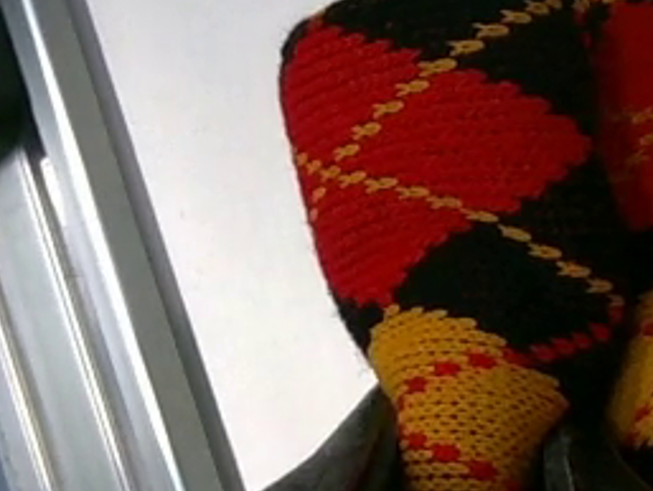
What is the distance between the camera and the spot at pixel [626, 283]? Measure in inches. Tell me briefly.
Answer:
The spot at pixel [626, 283] appears at a camera distance of 4.7 in.
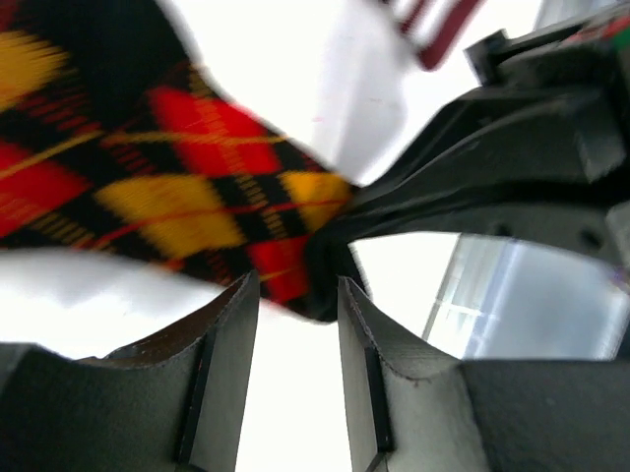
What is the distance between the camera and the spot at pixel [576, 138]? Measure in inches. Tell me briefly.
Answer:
The spot at pixel [576, 138] appears at a camera distance of 3.8 in.
